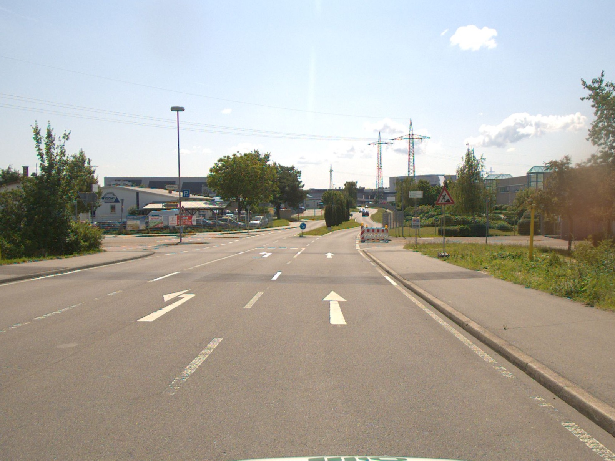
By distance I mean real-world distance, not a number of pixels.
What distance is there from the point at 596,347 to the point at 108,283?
12605mm

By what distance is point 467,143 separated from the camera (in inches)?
2488

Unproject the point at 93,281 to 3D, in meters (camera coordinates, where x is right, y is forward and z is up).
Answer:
(-5.77, 16.89, -1.31)

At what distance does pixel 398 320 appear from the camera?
33.7 feet

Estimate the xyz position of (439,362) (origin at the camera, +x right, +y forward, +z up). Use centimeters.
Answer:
(152, 708, -145)

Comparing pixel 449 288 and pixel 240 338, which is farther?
pixel 449 288

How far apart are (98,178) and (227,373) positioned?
161ft

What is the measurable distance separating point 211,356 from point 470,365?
3000mm

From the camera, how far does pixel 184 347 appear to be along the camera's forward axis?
789 centimetres

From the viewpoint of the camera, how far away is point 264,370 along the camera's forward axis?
666 centimetres

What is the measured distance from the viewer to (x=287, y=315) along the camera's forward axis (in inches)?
421

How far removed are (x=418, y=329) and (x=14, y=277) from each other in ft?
39.9

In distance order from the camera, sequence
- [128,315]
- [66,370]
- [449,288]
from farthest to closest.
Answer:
[449,288]
[128,315]
[66,370]

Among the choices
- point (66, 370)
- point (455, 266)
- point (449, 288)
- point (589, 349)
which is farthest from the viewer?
point (455, 266)

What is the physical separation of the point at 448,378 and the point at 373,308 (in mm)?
5406

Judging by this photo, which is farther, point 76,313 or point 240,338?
point 76,313

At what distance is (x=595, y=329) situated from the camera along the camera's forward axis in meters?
8.40

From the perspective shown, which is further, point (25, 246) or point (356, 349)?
point (25, 246)

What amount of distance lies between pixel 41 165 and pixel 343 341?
72.4ft

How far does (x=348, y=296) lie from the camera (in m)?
13.8

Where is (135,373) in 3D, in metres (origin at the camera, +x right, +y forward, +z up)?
(-1.78, 6.50, -1.42)

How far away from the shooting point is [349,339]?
8.51 m

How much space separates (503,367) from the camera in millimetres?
6877
